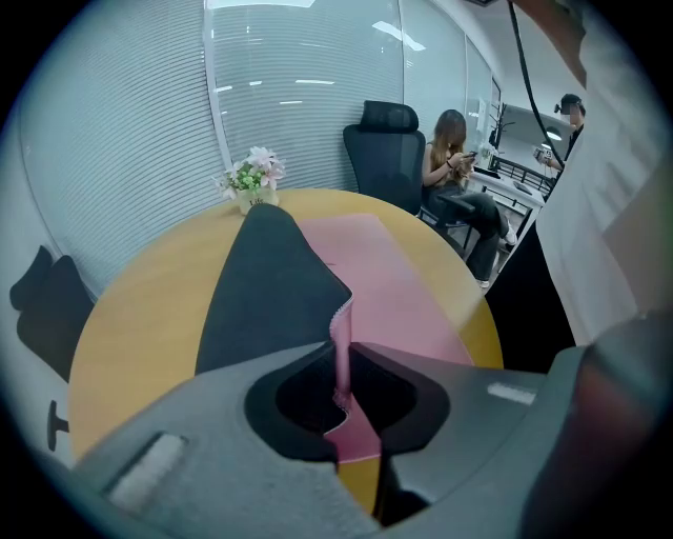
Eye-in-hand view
Q: Is it the surface at x=222, y=160 or the surface at x=416, y=327 that's closer to the camera?
(A) the surface at x=222, y=160
(B) the surface at x=416, y=327
A: B
Q: how far away is the surface at x=233, y=200 from the camera in this shot
(A) 0.28 m
(B) 0.13 m
(C) 0.61 m
(D) 0.06 m
A: C
Q: Tell me how much more distant the surface at x=444, y=192 is than the surface at x=386, y=360.
(A) 0.91 m
(B) 1.97 m
(C) 0.42 m
(D) 4.28 m
A: A
